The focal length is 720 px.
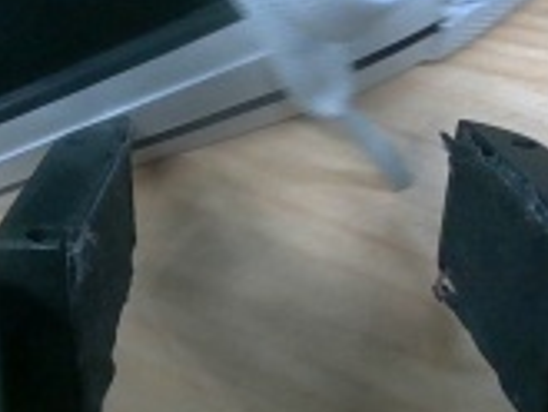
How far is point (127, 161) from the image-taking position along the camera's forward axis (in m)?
0.093

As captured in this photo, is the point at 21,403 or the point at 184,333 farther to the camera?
the point at 184,333

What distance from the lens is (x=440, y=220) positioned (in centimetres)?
12.2

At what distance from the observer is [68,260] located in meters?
0.067

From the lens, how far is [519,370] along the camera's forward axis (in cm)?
8.2

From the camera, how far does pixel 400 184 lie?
12.2 centimetres

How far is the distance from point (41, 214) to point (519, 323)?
0.171ft

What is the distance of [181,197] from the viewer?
12.1 centimetres

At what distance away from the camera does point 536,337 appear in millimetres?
78

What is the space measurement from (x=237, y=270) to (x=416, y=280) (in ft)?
0.093

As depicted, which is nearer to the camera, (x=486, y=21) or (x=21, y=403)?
(x=21, y=403)

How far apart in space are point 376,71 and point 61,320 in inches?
2.85

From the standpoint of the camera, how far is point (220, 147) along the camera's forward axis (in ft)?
0.408

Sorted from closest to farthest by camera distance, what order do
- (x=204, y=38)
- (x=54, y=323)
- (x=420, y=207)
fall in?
(x=54, y=323)
(x=204, y=38)
(x=420, y=207)

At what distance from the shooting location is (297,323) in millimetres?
115

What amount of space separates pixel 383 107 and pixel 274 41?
1.56 inches

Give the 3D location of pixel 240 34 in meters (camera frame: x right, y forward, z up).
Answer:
(-0.005, 0.099, 0.024)

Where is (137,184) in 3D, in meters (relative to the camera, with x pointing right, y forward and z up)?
(-0.023, 0.121, 0.004)

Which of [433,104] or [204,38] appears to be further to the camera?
[433,104]

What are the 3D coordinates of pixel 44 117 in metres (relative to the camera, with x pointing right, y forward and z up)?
(-0.031, 0.096, 0.012)

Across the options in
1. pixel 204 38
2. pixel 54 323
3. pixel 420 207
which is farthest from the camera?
pixel 420 207
